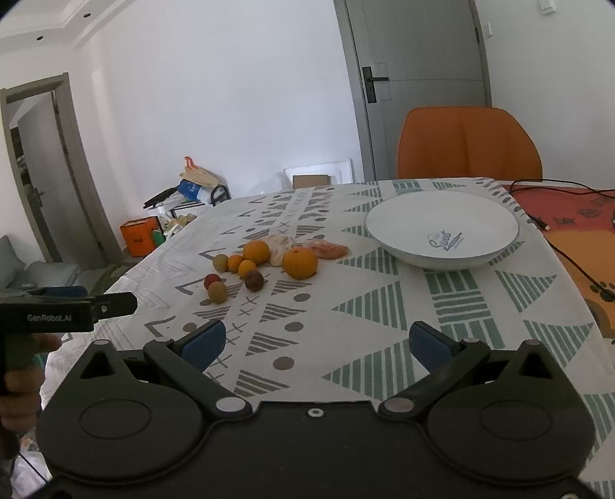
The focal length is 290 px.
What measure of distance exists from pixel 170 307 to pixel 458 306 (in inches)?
13.94

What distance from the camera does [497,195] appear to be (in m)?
0.451

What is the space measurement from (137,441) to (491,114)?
1.045 metres

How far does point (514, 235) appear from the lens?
0.927 ft

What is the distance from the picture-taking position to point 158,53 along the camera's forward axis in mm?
1616

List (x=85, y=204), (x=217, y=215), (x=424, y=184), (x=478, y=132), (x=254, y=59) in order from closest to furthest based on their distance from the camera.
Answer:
(x=424, y=184), (x=217, y=215), (x=478, y=132), (x=254, y=59), (x=85, y=204)

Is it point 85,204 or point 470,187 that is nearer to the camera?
point 470,187

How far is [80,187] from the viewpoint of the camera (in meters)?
2.054

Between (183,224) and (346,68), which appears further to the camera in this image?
(183,224)

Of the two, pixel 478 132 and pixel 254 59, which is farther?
pixel 254 59

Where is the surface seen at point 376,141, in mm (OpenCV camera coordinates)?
(386, -721, 1707)

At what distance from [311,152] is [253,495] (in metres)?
1.947

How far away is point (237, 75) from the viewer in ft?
5.416

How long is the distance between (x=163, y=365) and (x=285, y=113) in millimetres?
1937

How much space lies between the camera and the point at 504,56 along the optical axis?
1.020m

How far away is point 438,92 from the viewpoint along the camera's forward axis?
1456 millimetres

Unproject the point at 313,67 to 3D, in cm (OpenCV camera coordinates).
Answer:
(-1.4, -118.4, 154.8)

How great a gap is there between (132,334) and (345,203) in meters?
0.431

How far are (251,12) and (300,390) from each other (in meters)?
2.146

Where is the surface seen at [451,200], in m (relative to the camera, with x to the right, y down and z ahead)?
(0.214, -0.086, 0.415)

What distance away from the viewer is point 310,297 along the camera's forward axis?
324mm

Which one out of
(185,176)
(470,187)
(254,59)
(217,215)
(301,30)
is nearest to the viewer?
(470,187)

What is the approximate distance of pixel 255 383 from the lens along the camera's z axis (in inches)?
8.95
